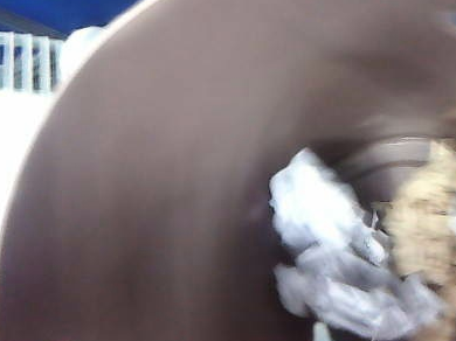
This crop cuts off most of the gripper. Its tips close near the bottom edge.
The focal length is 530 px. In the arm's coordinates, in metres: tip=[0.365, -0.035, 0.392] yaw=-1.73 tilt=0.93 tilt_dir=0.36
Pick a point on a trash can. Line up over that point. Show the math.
Trash can: at (170, 173)
Spot straight below the gripper: (445, 286)
Offset right in the image ≈ -0.095 m
Offset up in the image ≈ 0.053 m
Image right, in the arm's axes = (cos(yaw), sin(yaw)) = (cos(-1.73), sin(-1.73)) = (-0.159, -0.987)
Image up, in the arm's axes = (-sin(yaw), cos(yaw)) = (0.987, -0.159)
Move = offset right × image right + offset up × image up = -0.095 × (-0.159, -0.987) + 0.053 × (0.987, -0.159) = (0.067, 0.085) m
Goal = tip + move = (0.365, -0.035) + (0.067, 0.085) = (0.432, 0.050) m
Length of the move = √(0.067² + 0.085²) = 0.108 m
Already lined up (within 0.02 m)? 0.108 ≥ 0.02, so no
